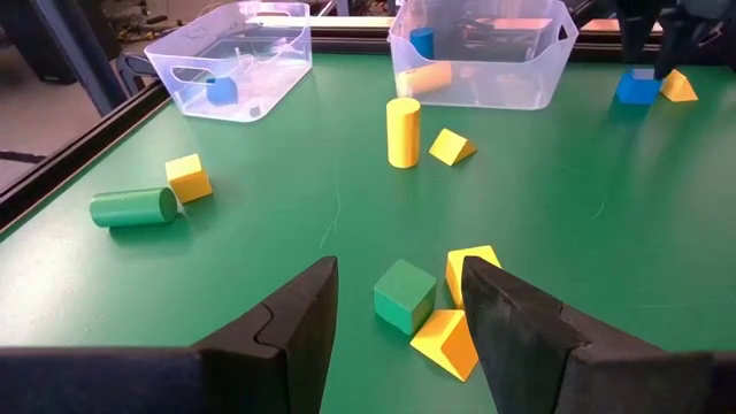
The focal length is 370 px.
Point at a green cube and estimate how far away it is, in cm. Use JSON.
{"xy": [405, 288], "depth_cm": 23.1}
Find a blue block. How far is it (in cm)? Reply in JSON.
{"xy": [637, 91], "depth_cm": 41.4}
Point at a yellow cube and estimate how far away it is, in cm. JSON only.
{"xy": [188, 177], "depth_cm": 34.1}
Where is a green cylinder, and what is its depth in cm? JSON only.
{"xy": [133, 207], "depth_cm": 31.9}
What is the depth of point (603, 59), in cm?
50.0
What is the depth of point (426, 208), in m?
0.326
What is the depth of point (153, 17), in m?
3.622
